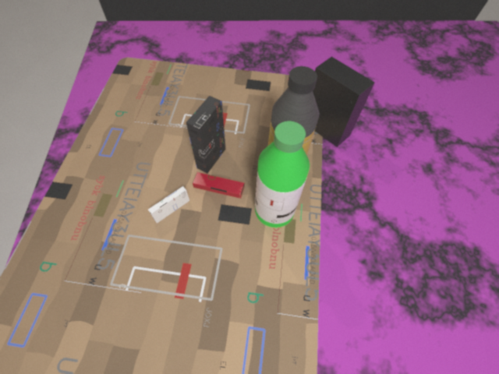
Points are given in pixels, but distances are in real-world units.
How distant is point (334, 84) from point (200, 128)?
about 19.8 cm
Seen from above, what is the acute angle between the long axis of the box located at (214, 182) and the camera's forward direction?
about 78 deg
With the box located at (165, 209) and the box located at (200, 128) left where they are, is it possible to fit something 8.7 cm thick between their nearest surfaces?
no
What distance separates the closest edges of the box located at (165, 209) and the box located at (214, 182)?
about 1.9 cm
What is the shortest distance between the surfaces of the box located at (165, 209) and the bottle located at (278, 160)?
about 9.6 cm
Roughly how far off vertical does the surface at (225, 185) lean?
about 89 deg
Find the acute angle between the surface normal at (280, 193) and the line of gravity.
about 90 deg
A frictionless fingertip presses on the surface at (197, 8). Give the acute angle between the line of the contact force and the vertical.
about 90 deg
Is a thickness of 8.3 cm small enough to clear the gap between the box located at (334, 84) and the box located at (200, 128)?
yes
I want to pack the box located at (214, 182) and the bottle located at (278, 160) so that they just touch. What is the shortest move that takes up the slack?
about 2.3 cm
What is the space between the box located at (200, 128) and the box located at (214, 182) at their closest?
about 0.8 cm
